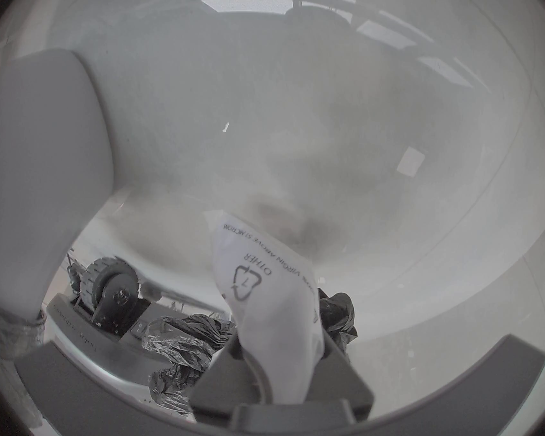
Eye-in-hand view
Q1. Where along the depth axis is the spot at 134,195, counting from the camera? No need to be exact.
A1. 14 cm

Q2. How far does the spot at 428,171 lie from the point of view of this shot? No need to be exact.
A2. 10 cm

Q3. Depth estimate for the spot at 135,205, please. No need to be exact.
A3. 15 cm

